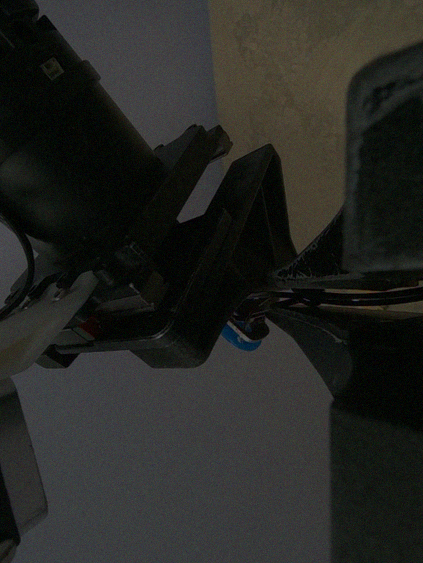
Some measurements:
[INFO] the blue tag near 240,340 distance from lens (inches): 5.3
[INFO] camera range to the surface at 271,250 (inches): 6.0
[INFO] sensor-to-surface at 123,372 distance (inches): 30.8
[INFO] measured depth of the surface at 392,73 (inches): 1.2
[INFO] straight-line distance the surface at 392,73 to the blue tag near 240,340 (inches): 4.5
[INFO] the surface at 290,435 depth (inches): 26.3
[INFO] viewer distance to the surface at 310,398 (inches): 27.9
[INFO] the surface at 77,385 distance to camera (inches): 30.3
